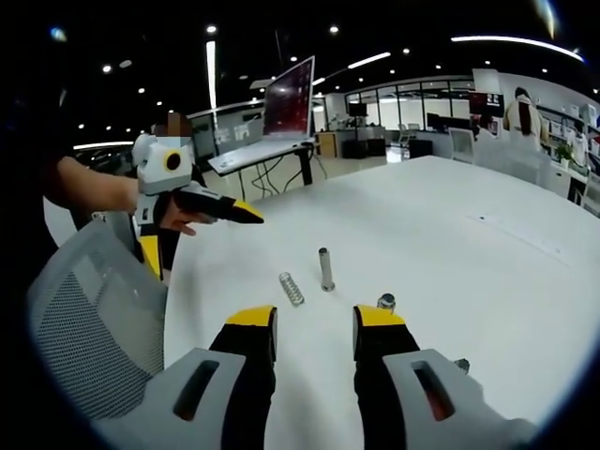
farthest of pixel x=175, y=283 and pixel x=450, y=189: pixel x=450, y=189
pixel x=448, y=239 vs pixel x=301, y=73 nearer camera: pixel x=448, y=239
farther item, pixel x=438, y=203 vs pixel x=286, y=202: pixel x=286, y=202
